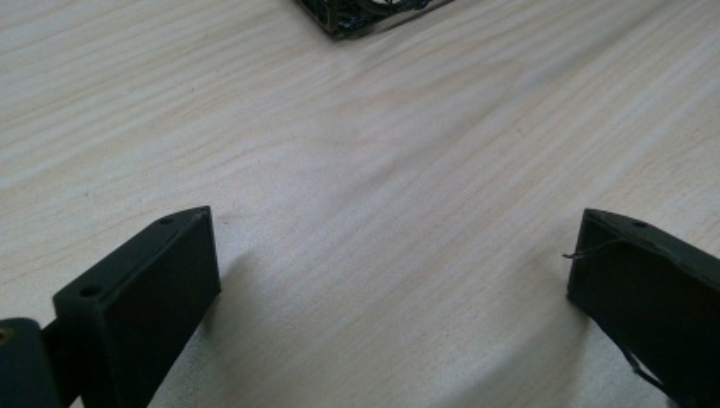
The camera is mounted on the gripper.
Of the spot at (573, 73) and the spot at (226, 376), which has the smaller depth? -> the spot at (226, 376)
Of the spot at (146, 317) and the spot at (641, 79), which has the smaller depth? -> the spot at (146, 317)
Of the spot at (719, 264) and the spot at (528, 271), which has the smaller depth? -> the spot at (719, 264)
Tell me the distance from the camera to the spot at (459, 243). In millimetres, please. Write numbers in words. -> one hundred four millimetres
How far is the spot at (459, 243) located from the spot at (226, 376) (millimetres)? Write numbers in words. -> sixty-nine millimetres
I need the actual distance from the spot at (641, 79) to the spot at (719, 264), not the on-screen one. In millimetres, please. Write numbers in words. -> ninety-three millimetres
